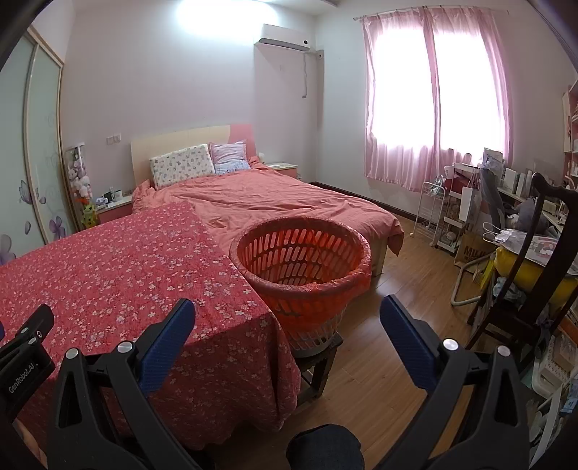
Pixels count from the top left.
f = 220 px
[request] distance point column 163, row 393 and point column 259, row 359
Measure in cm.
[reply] 14.4 cm
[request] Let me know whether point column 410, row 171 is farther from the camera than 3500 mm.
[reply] No
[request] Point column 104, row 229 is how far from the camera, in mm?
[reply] 488 mm
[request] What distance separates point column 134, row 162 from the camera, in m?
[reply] 1.791 m
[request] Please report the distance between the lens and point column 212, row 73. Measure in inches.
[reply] 76.9 in
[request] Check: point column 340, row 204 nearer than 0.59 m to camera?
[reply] No
